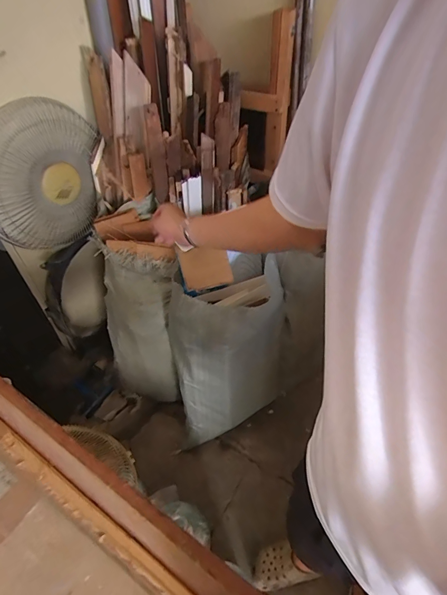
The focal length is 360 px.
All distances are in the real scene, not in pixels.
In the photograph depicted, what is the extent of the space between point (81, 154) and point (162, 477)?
1115 millimetres

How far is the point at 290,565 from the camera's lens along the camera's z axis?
3.382 feet

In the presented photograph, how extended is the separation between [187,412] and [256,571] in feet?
1.637

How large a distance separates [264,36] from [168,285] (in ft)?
2.781

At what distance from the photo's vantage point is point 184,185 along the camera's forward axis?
1.056 metres

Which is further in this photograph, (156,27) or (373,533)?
(156,27)

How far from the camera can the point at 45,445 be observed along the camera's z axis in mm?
547

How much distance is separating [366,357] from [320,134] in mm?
176

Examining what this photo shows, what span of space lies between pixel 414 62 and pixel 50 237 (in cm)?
115.6

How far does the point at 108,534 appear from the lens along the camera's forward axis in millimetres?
472

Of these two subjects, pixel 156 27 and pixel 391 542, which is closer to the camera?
pixel 391 542

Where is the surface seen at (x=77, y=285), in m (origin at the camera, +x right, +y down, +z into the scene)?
(-0.595, -0.048, 1.467)

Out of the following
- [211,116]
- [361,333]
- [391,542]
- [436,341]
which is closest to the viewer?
[436,341]

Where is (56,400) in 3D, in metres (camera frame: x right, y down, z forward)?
(-0.748, 0.464, 1.611)

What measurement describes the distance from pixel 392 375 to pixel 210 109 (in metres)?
1.008

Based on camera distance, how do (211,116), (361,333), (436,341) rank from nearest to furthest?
(436,341) → (361,333) → (211,116)

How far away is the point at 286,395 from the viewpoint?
145.0 cm

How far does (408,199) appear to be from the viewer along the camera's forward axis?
21.4cm

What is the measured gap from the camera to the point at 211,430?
1.240m

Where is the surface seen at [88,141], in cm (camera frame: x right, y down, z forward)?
(-43.6, -50.2, 115.9)

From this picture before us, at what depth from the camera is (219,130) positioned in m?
1.070

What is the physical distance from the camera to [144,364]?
129.6 centimetres
